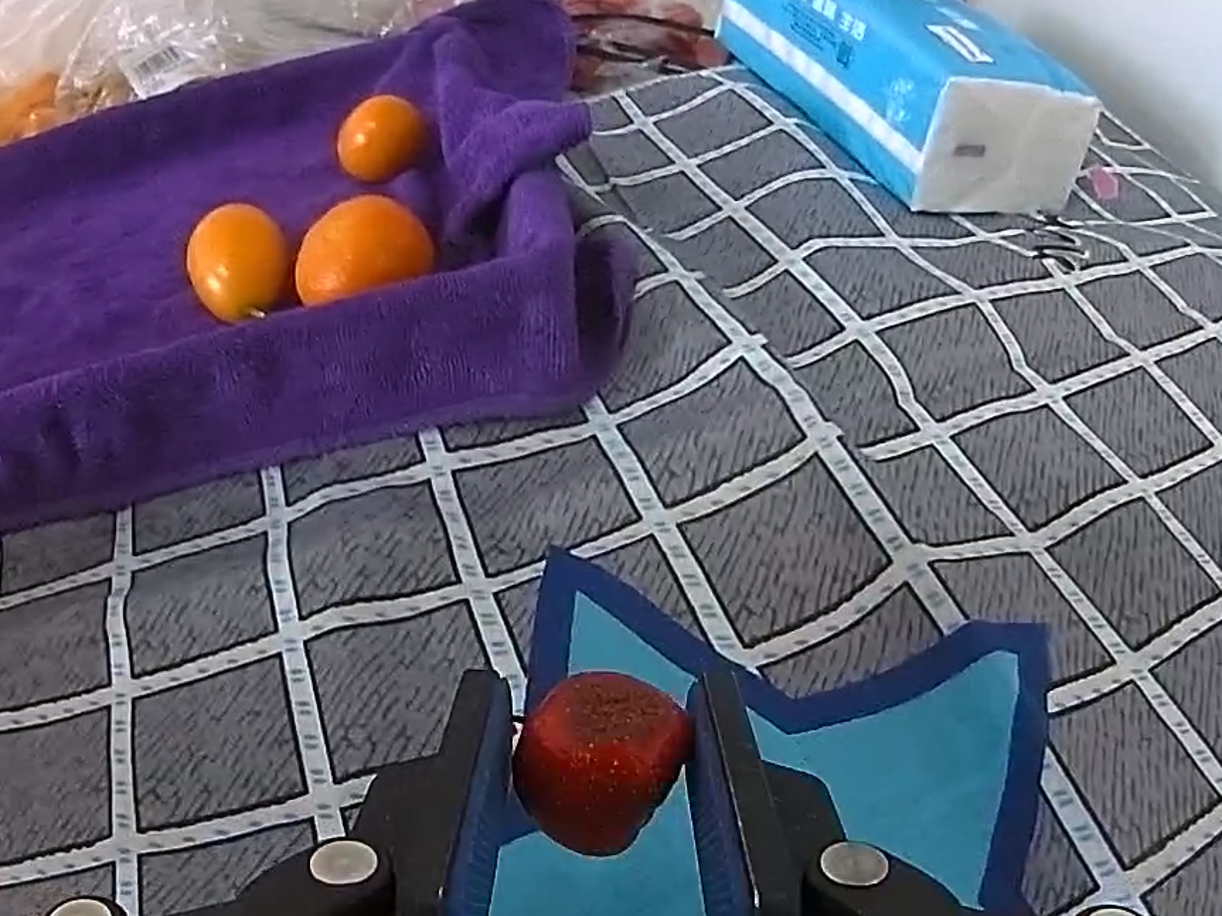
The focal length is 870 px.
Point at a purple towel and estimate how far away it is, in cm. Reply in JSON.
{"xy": [12, 424], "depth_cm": 18.1}
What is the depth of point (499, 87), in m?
0.334
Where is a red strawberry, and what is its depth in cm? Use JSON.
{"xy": [601, 742], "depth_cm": 10.7}
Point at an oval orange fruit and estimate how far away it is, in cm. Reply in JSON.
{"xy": [366, 244], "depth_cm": 22.4}
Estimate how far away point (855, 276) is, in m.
0.242
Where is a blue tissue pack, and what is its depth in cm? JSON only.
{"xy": [948, 104], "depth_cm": 24.7}
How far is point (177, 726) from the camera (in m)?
0.161
